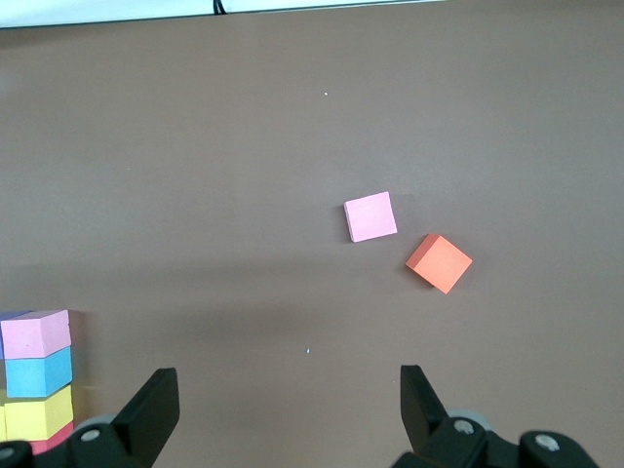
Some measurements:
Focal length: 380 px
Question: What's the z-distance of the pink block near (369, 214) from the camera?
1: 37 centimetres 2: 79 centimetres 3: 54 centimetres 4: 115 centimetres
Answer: 3

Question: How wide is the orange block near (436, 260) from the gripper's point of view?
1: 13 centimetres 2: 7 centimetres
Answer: 2

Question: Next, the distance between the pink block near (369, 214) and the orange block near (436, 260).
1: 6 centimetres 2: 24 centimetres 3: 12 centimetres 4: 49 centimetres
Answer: 3

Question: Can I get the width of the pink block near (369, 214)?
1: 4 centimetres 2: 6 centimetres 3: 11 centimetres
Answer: 2

